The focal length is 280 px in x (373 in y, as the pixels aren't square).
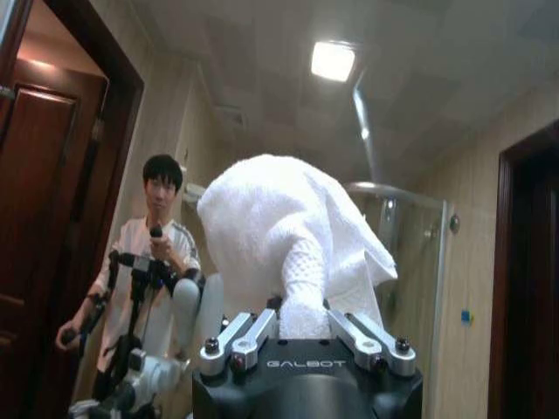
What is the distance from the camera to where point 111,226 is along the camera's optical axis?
1.690 meters

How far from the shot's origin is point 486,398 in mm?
1430

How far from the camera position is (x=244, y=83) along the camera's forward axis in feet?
6.584

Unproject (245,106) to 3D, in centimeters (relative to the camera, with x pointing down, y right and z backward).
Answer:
(-62.0, -28.8, -223.0)

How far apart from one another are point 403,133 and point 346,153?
0.529 metres

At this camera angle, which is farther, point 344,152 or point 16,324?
point 344,152

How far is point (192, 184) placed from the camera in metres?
2.042

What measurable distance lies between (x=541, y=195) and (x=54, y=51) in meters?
2.794

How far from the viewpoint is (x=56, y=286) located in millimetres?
1574

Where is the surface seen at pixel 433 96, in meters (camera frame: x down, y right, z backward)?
(-0.521, 0.908, -1.702)

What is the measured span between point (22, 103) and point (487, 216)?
109.97 inches

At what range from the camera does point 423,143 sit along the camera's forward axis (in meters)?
2.115

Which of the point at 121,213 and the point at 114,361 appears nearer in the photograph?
the point at 114,361

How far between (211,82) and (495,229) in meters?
1.917

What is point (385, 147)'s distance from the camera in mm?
2275

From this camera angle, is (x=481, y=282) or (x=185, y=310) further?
(x=481, y=282)

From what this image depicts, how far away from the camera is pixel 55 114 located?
1695 mm

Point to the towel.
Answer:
[293, 231]
